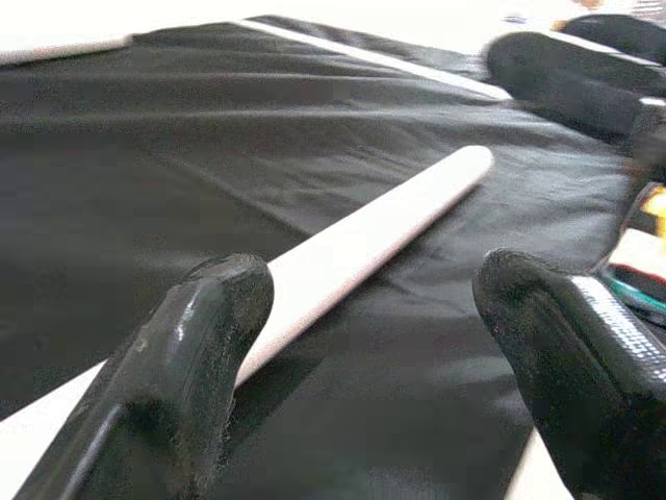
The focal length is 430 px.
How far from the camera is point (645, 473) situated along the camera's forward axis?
56 mm

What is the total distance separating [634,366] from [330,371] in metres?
0.161

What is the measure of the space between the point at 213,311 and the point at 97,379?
19 mm

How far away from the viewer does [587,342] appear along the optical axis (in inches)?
2.52

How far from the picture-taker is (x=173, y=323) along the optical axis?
0.213 ft

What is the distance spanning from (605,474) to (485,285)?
0.040m

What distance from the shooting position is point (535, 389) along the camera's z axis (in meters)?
0.079

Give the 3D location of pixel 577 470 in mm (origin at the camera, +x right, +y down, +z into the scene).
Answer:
(38, 35, 66)

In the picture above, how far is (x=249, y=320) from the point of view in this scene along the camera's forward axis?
0.282 ft

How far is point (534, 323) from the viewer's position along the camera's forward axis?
75mm

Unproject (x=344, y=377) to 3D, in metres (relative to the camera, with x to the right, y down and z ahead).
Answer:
(0.004, 0.062, 0.204)

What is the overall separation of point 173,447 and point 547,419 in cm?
6.3

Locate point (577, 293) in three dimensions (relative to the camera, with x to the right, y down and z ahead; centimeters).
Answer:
(3.8, 0.7, 6.6)

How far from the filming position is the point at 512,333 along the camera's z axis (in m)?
0.081

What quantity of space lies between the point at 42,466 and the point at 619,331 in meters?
0.081

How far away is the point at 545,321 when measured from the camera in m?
0.072

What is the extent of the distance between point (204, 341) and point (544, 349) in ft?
0.193

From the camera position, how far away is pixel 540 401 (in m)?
0.077
